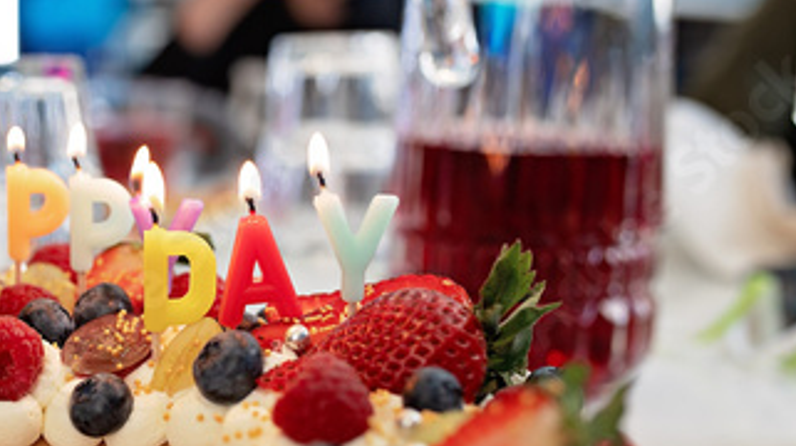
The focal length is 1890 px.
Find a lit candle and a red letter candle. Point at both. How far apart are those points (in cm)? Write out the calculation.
Lit candle: pixel (164, 266), depth ≈ 43.9 cm
Red letter candle: pixel (251, 258), depth ≈ 44.7 cm
Difference in the image plane ≈ 2.1 cm
Depth difference = 44.7 - 43.9 = 0.8 cm
Total distance = √(difference in the image plane² + depth difference²) = √(2.1² + 0.8²) = 2.2 cm
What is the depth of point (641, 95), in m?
0.57
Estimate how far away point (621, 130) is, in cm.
57.3
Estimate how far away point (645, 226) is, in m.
0.57
